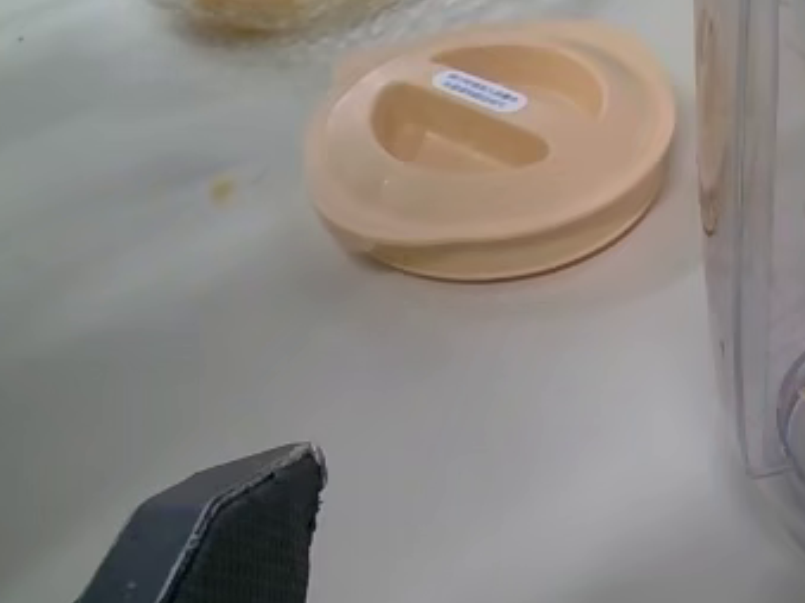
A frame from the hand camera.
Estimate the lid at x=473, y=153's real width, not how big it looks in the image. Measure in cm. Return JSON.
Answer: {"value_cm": 12.2}
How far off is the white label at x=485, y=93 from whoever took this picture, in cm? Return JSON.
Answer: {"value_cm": 31.4}
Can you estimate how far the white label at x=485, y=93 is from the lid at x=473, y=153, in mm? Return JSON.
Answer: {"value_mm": 20}
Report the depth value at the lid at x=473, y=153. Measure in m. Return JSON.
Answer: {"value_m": 0.321}
